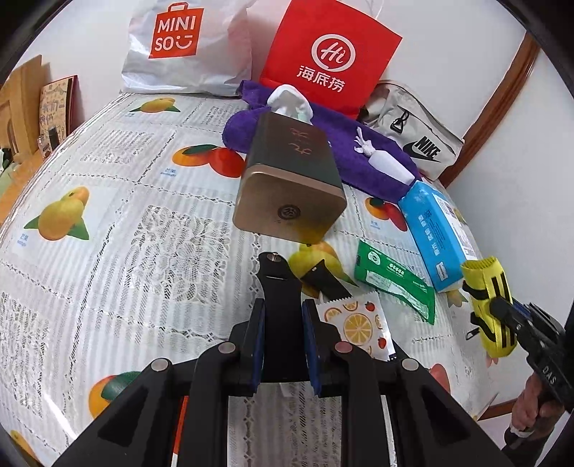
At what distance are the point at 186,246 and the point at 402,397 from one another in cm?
16.1

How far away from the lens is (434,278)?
0.795 feet

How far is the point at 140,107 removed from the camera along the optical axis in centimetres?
24.2

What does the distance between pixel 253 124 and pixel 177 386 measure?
0.812 feet

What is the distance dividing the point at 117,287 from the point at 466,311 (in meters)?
0.427

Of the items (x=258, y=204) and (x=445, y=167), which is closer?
(x=258, y=204)

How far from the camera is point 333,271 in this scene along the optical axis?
19.5cm

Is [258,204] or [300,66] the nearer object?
[258,204]

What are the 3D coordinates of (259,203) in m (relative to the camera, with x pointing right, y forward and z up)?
(-0.018, 0.161, 0.034)

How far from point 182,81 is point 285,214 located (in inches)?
12.72

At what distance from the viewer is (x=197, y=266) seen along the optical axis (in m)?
0.151

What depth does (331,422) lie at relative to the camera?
11.9 cm

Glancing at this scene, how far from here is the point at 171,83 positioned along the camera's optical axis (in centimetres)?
26.4

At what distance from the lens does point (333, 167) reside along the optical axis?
0.577ft

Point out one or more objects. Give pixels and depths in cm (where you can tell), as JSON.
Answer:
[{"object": "Miniso bag", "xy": [179, 54]}, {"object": "purple towel", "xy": [344, 151]}, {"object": "dark green tin", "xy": [291, 172], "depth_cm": 14.9}, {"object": "fruit-print sachet", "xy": [355, 323], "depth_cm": 15.7}, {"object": "fruit-print tablecloth", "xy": [144, 234], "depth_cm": 14.7}, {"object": "small white packet", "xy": [387, 165], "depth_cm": 33.3}]

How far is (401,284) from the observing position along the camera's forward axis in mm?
212

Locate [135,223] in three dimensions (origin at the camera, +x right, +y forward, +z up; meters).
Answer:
(-0.120, 0.148, 0.021)

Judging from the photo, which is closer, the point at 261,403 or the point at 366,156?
the point at 261,403
